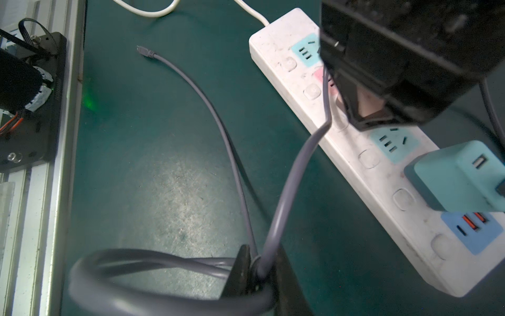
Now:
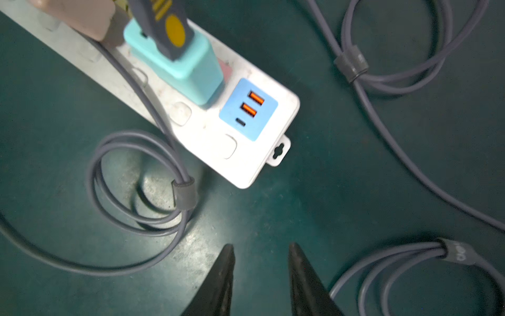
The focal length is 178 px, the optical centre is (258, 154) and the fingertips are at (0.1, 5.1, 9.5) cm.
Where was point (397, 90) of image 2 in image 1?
out of view
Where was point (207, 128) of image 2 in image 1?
[428, 223]
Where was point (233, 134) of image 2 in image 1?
[453, 238]
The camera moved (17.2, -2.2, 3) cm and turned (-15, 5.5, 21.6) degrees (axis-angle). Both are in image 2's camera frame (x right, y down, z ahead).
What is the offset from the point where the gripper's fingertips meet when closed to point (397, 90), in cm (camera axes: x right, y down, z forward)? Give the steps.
In image 1: out of view, so can't triangulate
Estimated depth: about 15.2 cm
Right of the camera: about 11.8 cm
Down from the camera: about -5.1 cm
From the fingertips = (right, down, depth) - fingertips = (11.8, -5.1, 15.2) - (0.1, 5.1, 9.5) = (11.7, -10.2, 5.7) cm
Between the fingers? no
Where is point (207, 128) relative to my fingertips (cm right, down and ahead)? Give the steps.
In image 1: (428, 223)
Lens distortion: small
Without the rotation = (428, 223) rotated by (15, -5.5, -21.6) degrees = (399, 115)
Disparity in x = 399 - 207 = 192 px
Pixels from centre = 399 - 258 = 141 px
Depth = (focal length * move right - pixels from centre * move ahead) / disparity = (178 * 17.2 - 141 * 3) / 192 = (3061.6 - 423) / 192 = 2638.6 / 192 = 13.7 cm
Right of the camera = (x - centre x) * depth / focal length = (207 - 258) * 13.7 / 178 = -3.9 cm
Down from the camera = (y - centre y) * depth / focal length = (128 - 154) * 13.7 / 178 = -2.0 cm
From the fingertips = (right, down, depth) - fingertips = (-3.9, -2.0, 13.7) - (0.1, 5.1, 9.5) = (-4.0, -7.1, 4.2) cm
Between the fingers? no
